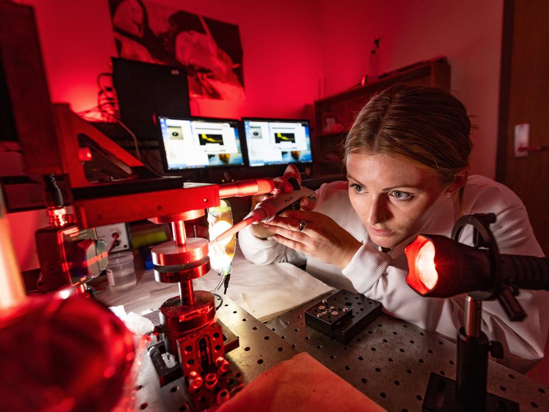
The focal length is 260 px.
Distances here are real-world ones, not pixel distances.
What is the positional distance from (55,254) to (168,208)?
0.49 feet

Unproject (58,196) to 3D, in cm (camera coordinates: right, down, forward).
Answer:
(-30, -1, 38)

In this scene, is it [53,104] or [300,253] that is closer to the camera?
[53,104]

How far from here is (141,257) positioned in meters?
1.17

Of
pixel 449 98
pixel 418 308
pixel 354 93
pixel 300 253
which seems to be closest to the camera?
pixel 418 308

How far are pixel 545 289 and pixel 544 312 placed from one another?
0.61 m

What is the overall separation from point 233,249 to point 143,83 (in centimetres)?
139

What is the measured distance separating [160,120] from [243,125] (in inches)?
21.9

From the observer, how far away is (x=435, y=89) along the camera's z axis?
76 cm

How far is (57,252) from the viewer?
13.6 inches

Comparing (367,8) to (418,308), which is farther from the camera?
(367,8)

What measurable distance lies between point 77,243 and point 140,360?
0.71 feet

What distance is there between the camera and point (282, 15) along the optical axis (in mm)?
2431

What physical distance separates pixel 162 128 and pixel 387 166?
4.39ft

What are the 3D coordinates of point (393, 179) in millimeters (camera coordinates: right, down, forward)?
(325, -74, 701)

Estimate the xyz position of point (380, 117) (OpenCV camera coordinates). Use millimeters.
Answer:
(317, -263, 765)

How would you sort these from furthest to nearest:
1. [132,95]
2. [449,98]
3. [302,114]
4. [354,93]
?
[302,114], [354,93], [132,95], [449,98]

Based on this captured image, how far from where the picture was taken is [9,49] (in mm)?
266

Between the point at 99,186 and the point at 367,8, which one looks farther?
the point at 367,8

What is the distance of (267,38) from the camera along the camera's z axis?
236 centimetres

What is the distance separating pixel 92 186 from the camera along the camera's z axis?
32cm

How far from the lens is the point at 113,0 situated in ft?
5.41

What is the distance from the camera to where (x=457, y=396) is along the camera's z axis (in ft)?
1.15
